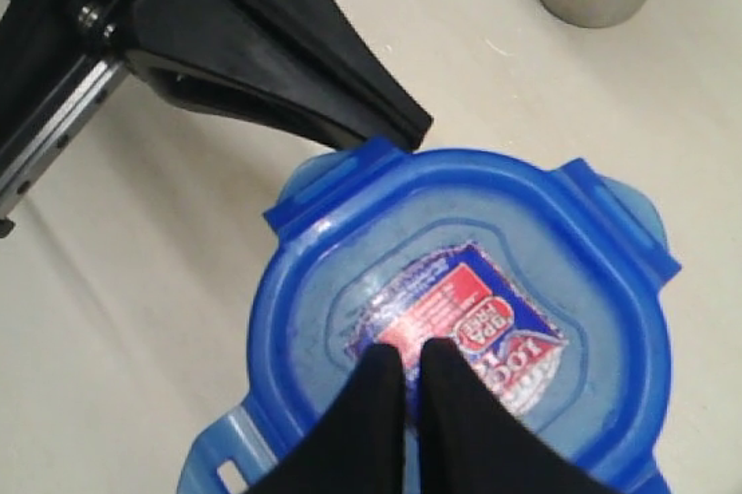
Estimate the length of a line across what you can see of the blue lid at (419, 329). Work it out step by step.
True span ~ 8.6 cm
Endpoints: (248, 337), (665, 319)
Apparent span = sqrt((665 - 248)**2 + (337 - 319)**2) = 417 px
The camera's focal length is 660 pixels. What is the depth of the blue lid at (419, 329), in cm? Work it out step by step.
Distance = focal length * true span / apparent span = 660 * 8.6 / 417 = 13.6 cm
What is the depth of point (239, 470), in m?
0.133
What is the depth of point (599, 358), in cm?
13.4
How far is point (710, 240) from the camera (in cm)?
31.8
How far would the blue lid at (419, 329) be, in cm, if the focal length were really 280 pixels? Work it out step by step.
Distance = focal length * true span / apparent span = 280 * 8.6 / 417 = 5.8 cm
